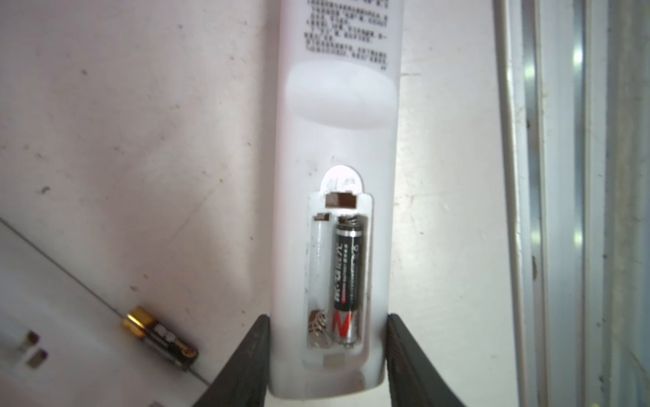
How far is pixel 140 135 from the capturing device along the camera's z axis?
11.3 centimetres

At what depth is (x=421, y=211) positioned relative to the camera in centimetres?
13.3

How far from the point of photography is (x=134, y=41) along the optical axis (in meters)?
0.107

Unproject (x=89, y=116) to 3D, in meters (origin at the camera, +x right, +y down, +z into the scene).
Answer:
(-0.115, -0.037, 0.110)

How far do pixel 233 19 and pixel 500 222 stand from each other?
7.11 inches

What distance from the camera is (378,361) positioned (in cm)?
8.6

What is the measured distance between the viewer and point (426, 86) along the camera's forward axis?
0.122 meters

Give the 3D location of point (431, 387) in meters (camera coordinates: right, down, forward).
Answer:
(0.028, 0.047, 0.061)

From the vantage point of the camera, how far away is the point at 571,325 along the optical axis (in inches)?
6.15

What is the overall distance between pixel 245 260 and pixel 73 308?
0.080 m

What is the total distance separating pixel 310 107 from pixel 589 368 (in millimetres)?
255

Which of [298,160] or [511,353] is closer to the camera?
[298,160]

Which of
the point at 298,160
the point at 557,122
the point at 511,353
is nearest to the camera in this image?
the point at 298,160

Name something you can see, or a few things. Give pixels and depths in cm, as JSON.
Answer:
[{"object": "remote", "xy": [338, 105], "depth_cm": 8.2}]

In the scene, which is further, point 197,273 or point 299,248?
point 197,273

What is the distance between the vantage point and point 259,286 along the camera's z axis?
131 mm

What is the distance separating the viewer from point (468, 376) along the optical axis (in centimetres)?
15.6

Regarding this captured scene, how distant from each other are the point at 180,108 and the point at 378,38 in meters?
0.097
